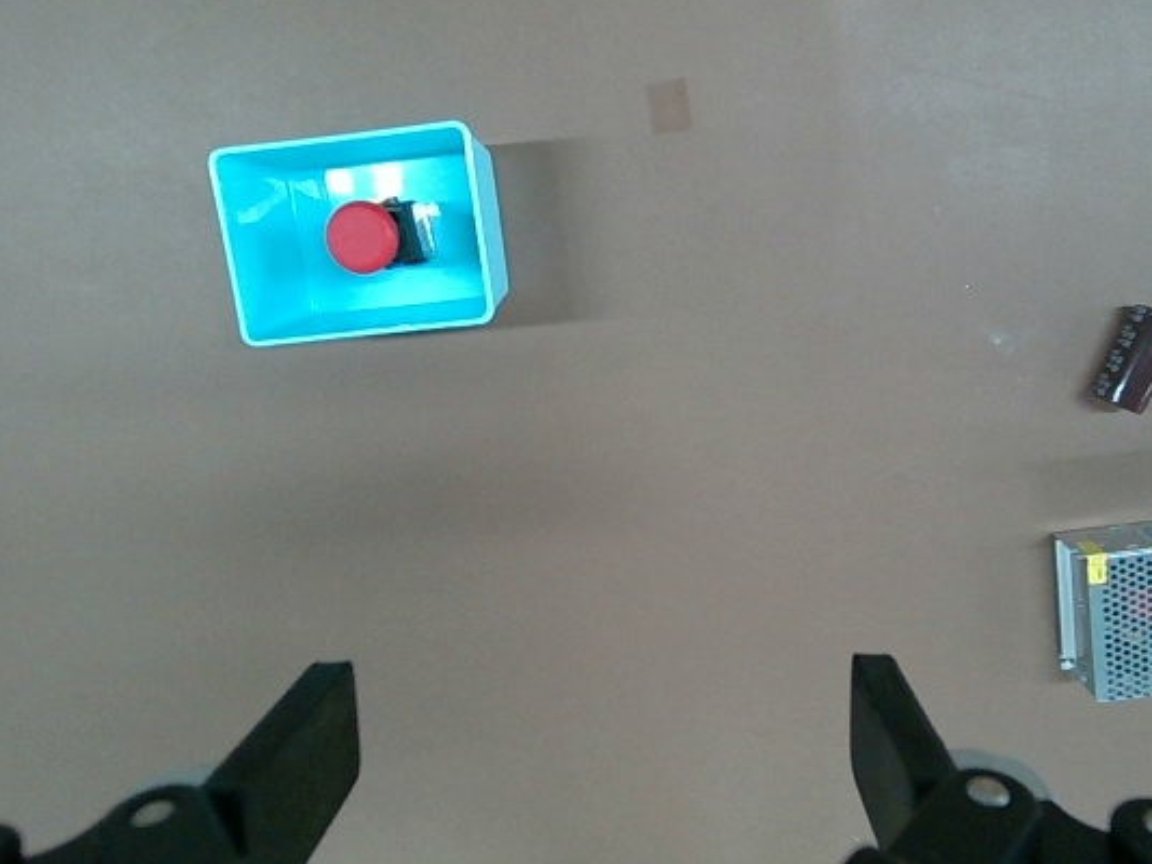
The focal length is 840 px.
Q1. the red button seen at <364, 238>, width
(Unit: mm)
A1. 38mm

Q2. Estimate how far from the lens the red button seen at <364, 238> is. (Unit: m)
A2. 0.448m

